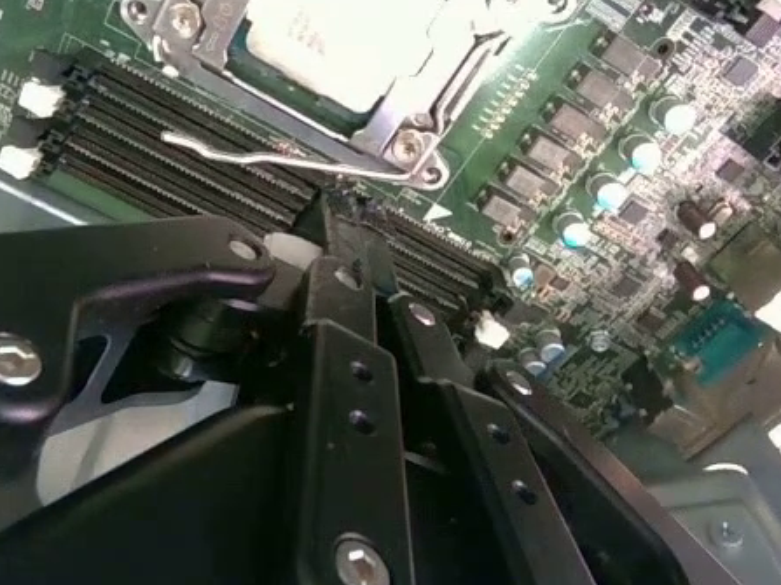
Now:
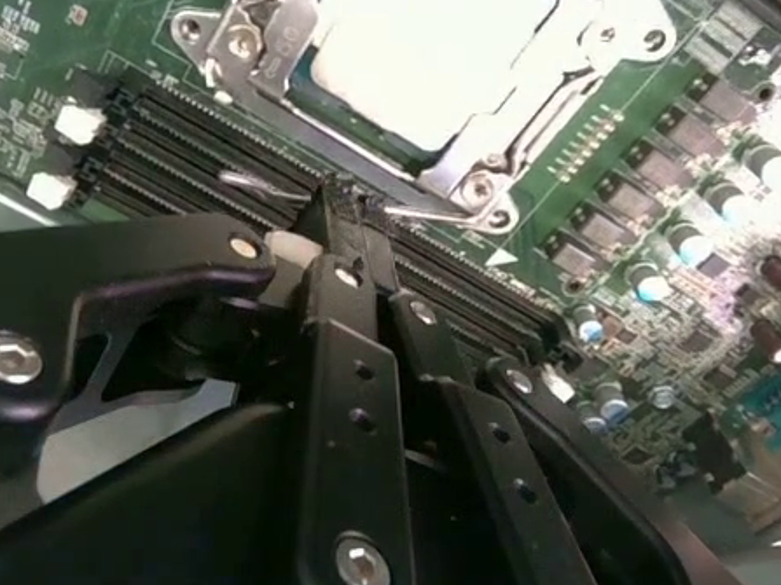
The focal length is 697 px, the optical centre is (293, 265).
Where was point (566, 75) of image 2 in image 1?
[478, 38]
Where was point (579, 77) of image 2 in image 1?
[490, 39]
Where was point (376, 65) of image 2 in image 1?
[305, 35]
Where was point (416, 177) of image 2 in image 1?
[350, 137]
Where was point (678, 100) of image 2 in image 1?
[585, 57]
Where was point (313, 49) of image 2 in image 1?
[247, 23]
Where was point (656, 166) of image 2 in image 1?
[567, 119]
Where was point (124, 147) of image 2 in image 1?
[86, 122]
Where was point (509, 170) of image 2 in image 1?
[435, 128]
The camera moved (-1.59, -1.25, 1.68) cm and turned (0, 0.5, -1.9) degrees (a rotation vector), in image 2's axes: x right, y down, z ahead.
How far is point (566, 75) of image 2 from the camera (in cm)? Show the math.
In image 1: (478, 38)
Lens distortion: small
Without the rotation = (478, 38) rotated by (0, -0.5, 1.9) degrees = (479, 45)
Disparity in x = 479 - 566 = -87 px
Pixels from centre = 479 - 293 = 186 px
Depth = (focal length * move right - pixels from centre * move ahead) / disparity = (697 * (-1.59) - 186 * 1.68) / (-87) = (-1108.23 - 312.48) / (-87) = -1420.71 / (-87) = 16.3 cm
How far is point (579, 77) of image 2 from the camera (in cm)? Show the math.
In image 1: (490, 39)
Lens distortion: small
Without the rotation = (490, 39) rotated by (0, -0.5, 1.9) degrees = (491, 46)
Disparity in x = 491 - 579 = -88 px
Pixels from centre = 491 - 293 = 198 px
Depth = (focal length * move right - pixels from centre * move ahead) / disparity = (697 * (-1.59) - 198 * 1.68) / (-88) = (-1108.23 - 332.64) / (-88) = -1440.87 / (-88) = 16.4 cm
